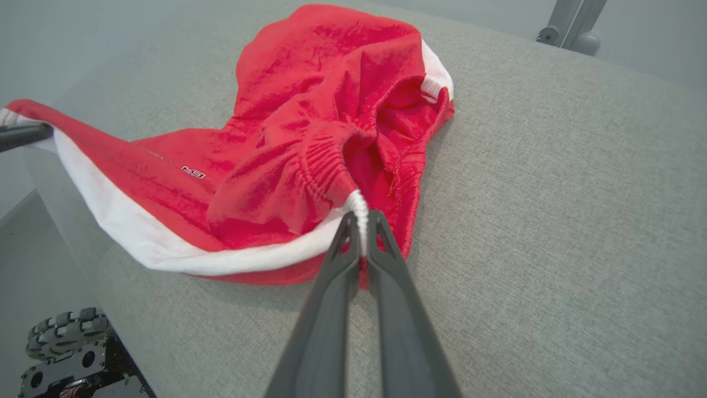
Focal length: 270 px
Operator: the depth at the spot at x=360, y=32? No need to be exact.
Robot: 10 in
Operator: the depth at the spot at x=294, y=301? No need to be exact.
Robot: 8 in
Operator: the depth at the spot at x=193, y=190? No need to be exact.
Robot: 8 in
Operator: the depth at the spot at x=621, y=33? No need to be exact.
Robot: 17 in
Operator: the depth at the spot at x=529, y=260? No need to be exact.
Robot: 7 in
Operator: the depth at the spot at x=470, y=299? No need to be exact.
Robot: 7 in
